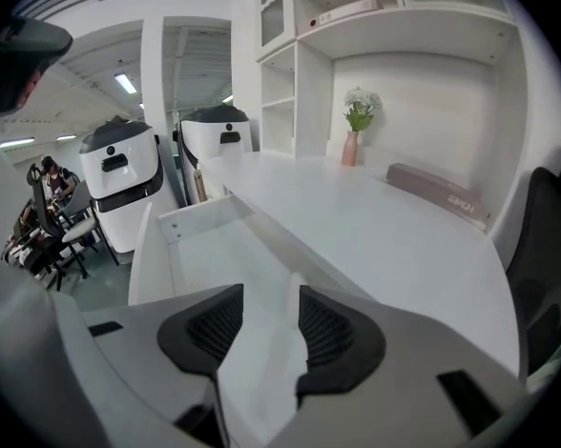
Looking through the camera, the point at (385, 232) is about 17.8 centimeters away.
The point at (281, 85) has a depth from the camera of 62.7 centimeters.
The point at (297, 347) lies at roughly 17.1 centimeters from the camera.
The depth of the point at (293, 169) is 44.1 centimeters.
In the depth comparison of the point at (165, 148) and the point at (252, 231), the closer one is the point at (252, 231).
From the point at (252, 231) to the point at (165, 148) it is 163.5 centimeters.
